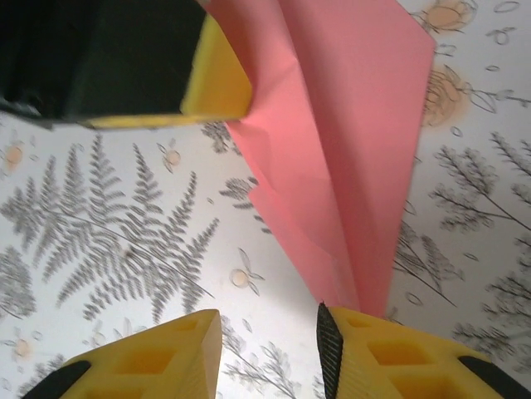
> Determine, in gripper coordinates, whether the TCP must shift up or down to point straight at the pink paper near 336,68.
Up
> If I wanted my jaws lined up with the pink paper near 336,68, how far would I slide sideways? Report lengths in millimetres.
31 mm right
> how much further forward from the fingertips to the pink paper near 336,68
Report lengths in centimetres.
About 9.2 cm
